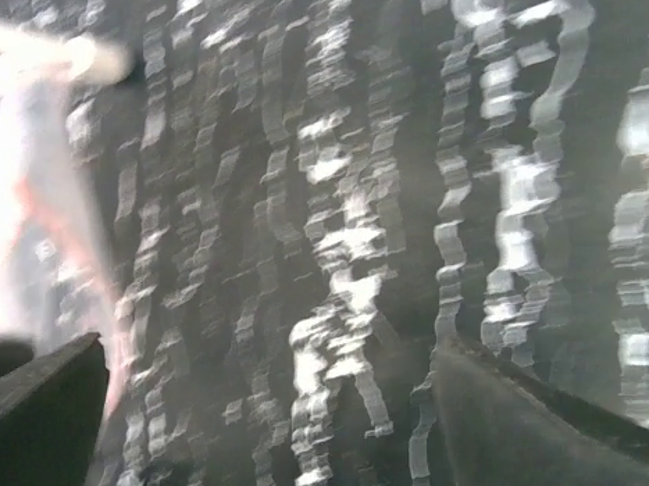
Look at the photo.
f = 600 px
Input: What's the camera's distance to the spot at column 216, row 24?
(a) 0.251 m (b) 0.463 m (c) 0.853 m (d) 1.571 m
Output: b
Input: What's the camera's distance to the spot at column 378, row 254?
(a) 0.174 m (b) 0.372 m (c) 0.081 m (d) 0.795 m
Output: b
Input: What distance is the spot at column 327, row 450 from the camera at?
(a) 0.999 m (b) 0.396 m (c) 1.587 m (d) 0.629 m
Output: b
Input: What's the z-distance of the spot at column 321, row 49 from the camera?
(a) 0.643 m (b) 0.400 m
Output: b
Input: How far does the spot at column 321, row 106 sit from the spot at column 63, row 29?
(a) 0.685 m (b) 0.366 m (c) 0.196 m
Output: b
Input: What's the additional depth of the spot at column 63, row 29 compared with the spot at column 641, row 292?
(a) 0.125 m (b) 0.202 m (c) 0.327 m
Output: c
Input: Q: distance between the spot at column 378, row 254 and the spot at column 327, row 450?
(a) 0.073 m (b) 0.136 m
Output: b
